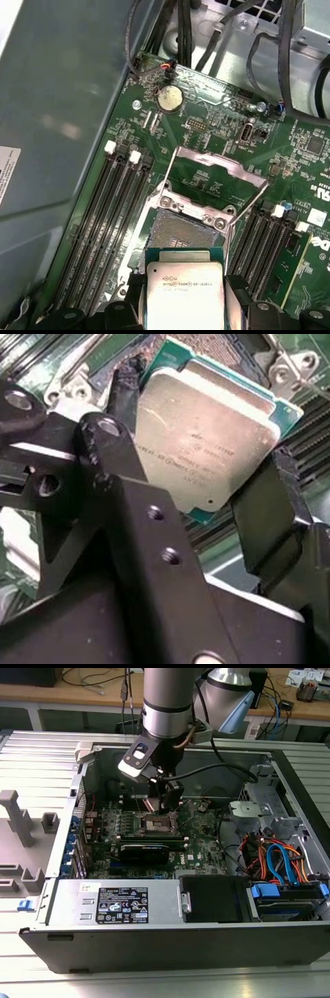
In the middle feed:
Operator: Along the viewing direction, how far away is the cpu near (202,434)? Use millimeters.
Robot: 143 mm from the camera.
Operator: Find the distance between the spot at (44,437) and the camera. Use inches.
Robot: The depth is 4.3 in.
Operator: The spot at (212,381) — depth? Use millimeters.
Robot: About 140 mm from the camera.
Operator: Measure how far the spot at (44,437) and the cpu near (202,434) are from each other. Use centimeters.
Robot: Looks like 5.0 cm.
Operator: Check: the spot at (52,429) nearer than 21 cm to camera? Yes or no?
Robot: Yes.
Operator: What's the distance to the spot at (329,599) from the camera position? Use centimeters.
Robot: It's about 9.5 cm away.
